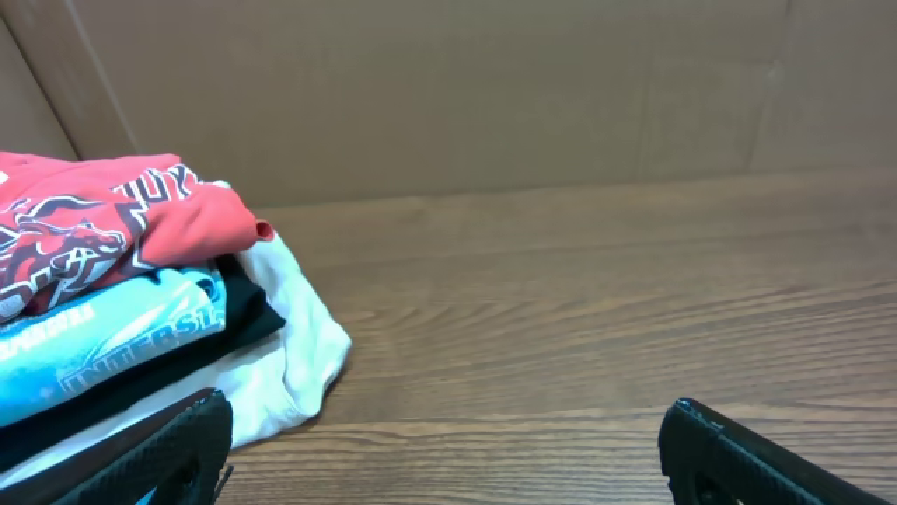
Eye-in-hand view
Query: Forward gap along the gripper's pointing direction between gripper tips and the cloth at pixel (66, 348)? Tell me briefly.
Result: Roughly 113 mm ahead of the tips.
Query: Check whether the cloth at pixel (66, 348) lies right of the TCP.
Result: no
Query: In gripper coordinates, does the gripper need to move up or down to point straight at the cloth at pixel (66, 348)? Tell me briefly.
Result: Go down.
